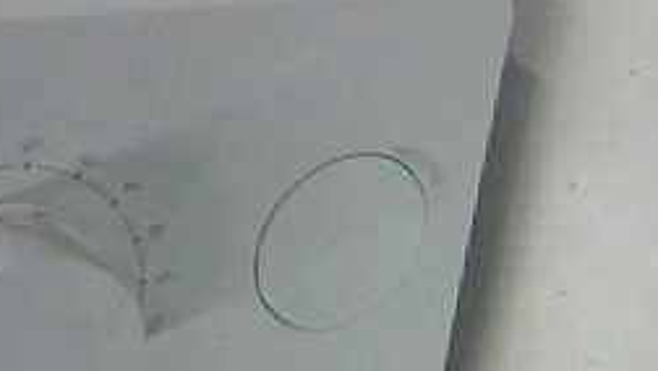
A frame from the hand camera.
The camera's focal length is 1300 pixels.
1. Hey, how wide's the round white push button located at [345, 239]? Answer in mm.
~35 mm
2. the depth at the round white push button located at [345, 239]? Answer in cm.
~22.9 cm
